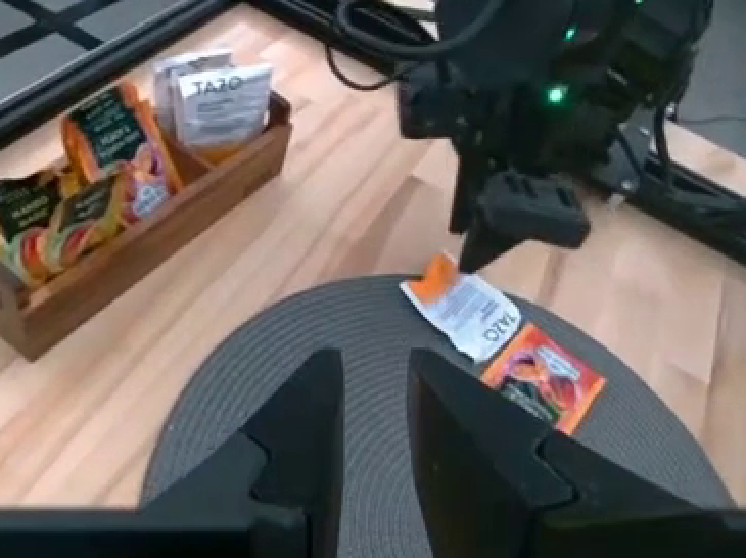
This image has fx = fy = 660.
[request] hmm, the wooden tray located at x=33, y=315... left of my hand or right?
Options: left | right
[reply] left
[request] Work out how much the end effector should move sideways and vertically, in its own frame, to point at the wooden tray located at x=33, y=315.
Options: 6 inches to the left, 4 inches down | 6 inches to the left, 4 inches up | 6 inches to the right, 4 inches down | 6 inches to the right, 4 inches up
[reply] 6 inches to the left, 4 inches down
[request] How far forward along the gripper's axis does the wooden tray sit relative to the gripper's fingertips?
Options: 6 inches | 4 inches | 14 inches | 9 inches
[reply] 9 inches
